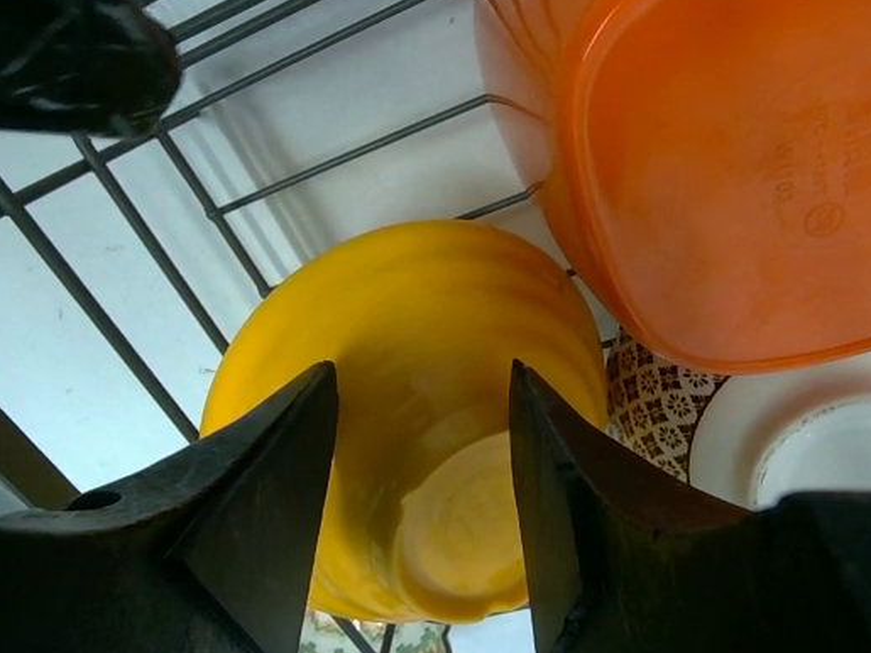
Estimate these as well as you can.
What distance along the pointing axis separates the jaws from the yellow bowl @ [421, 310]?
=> roughly 1.6 cm
